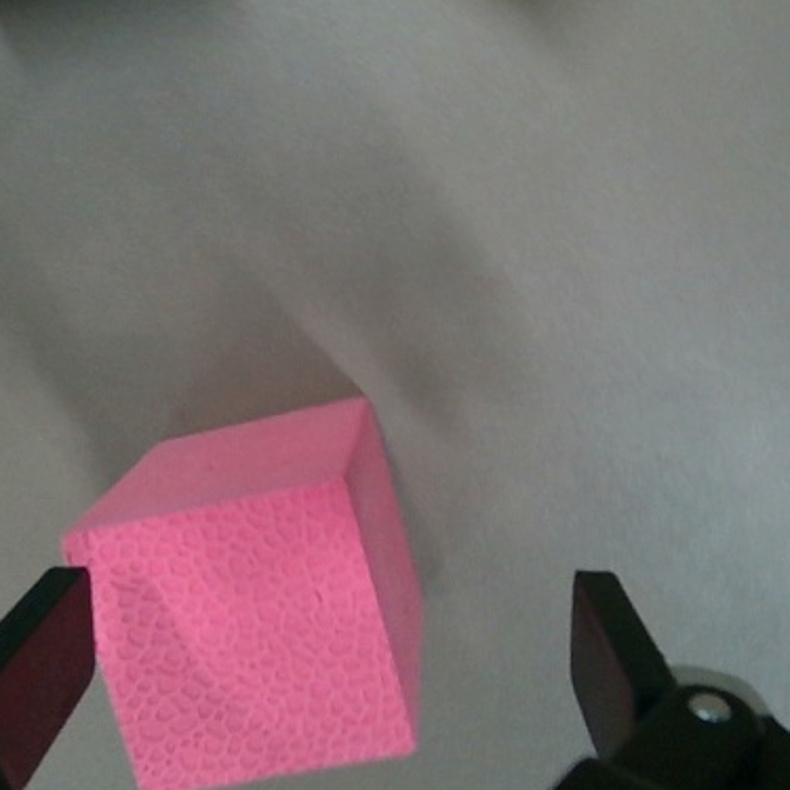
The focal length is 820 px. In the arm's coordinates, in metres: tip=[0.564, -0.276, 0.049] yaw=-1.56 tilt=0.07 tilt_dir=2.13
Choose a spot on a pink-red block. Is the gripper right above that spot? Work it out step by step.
Pink-red block: pixel (247, 553)
Going straight down, the gripper lands at: (332, 623)
Gap right in the image ~ -0.016 m
Gap up in the image ~ 0.016 m
Image right, in the arm's axes = (cos(yaw), sin(yaw)) = (cos(-1.56), sin(-1.56)) = (0.011, -1.000)
Image up, in the arm's axes = (-sin(yaw), cos(yaw)) = (1.000, 0.011)
Move = gap right * image right + gap up * image up = -0.016 * (0.011, -1.000) + 0.016 * (1.000, 0.011) = (0.016, 0.016) m
New position = tip + move = (0.564, -0.276) + (0.016, 0.016) = (0.580, -0.260) m
Length of the move = sqrt(0.016**2 + 0.016**2) = 0.023 m
Lined up (within 0.02 m)? 0.023 >= 0.02, so no
